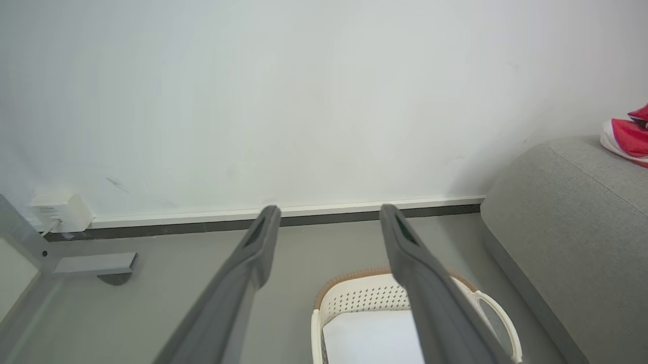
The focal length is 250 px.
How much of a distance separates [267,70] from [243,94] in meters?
0.068

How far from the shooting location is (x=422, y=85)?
1.720ft

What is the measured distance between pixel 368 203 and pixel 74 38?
707 millimetres

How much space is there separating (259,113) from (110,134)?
1.035 feet

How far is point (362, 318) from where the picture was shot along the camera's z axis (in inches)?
19.08

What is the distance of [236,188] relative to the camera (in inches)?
24.84

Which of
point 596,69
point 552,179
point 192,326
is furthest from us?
point 596,69

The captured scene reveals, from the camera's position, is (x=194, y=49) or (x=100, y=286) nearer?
(x=194, y=49)

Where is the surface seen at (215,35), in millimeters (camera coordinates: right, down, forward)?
(-189, -274, 421)

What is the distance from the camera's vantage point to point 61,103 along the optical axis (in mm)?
449

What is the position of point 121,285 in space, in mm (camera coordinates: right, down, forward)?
(-483, 221, 568)

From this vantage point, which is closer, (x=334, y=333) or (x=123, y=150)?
(x=334, y=333)

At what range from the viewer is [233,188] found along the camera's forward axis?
2.059 feet

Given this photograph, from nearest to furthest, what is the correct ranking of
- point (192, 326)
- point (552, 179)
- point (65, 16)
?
point (192, 326) < point (65, 16) < point (552, 179)

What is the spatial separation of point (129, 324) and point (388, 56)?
2.520 feet

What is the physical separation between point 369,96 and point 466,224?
52.0 cm

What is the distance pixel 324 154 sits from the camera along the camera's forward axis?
602 millimetres

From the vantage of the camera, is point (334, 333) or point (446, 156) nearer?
point (334, 333)

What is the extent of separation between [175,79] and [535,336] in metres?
0.907

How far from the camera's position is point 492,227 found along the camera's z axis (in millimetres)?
596

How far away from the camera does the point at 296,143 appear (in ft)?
1.879

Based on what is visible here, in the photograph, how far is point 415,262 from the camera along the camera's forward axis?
7.7 cm

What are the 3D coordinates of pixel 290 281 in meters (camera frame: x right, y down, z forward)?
(-0.082, 0.217, 0.600)
